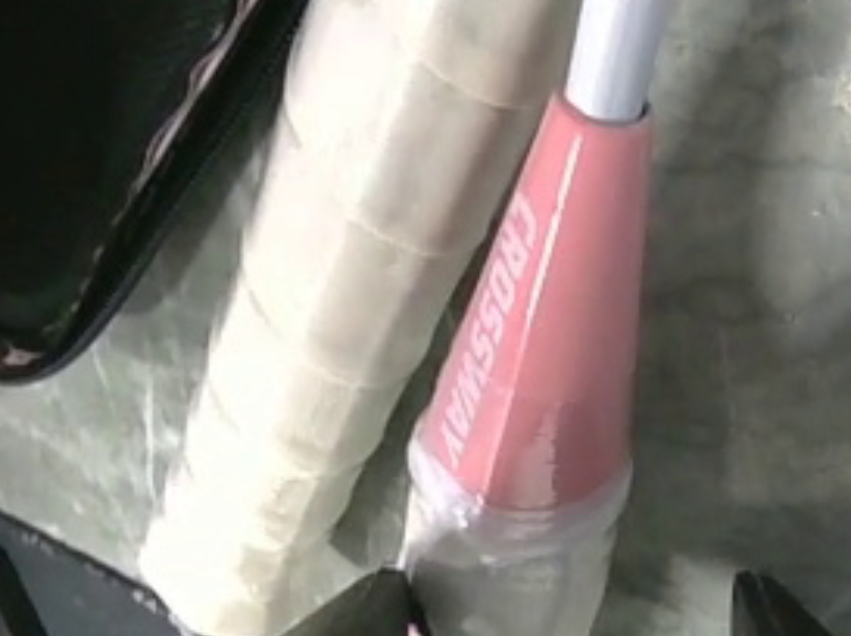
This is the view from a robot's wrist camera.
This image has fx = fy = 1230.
the pink cover near (531, 406) z-depth ... 12 cm.
